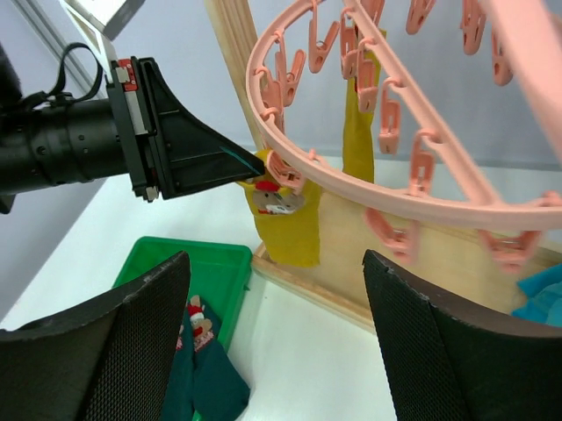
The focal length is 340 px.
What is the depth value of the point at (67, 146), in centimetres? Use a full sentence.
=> The estimated depth of the point at (67, 146) from the camera is 23.0 centimetres.
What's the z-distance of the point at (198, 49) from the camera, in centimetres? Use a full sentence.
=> The distance from the camera to the point at (198, 49) is 70.0 centimetres.
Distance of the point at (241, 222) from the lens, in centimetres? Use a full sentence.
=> From the lens, the point at (241, 222) is about 72.4 centimetres away.
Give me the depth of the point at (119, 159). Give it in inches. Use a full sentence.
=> Seen from the camera, the point at (119, 159) lies at a depth of 9.6 inches.
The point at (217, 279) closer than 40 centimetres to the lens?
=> no
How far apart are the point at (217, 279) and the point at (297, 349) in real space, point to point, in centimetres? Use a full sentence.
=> The estimated distance from the point at (297, 349) to the point at (217, 279) is 20.2 centimetres.
